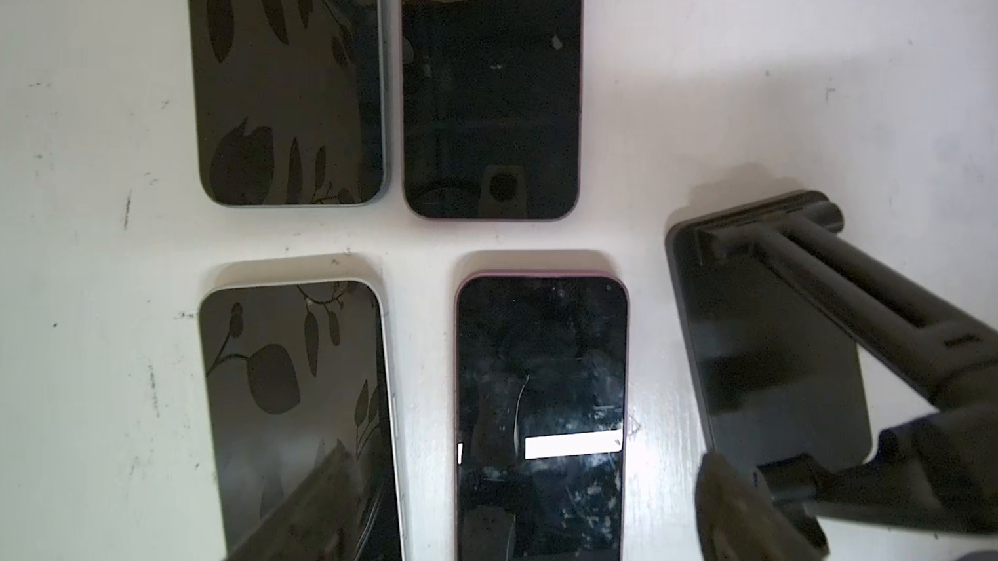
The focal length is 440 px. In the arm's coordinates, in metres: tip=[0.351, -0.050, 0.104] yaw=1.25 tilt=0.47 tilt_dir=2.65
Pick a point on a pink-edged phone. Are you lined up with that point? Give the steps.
Pink-edged phone: at (539, 436)
Going straight down, the gripper lands at: (510, 358)
Error right in the image ≈ 0.013 m
Error up in the image ≈ -0.033 m
Image right, in the arm's axes = (cos(yaw), sin(yaw)) = (cos(1.25), sin(1.25)) = (0.315, 0.949)
Image up, in the arm's axes = (-sin(yaw), cos(yaw)) = (-0.949, 0.315)
Move = error right × image right + error up × image up = 0.013 × (0.315, 0.949) + (-0.033) × (-0.949, 0.315) = (0.035, 0.002) m
Target = tip + move = (0.351, -0.050) + (0.035, 0.002) = (0.386, -0.048) m
Distance to move = √(0.035² + 0.002²) = 0.035 m
Lined up (within 0.02 m)? 0.035 ≥ 0.02, so no
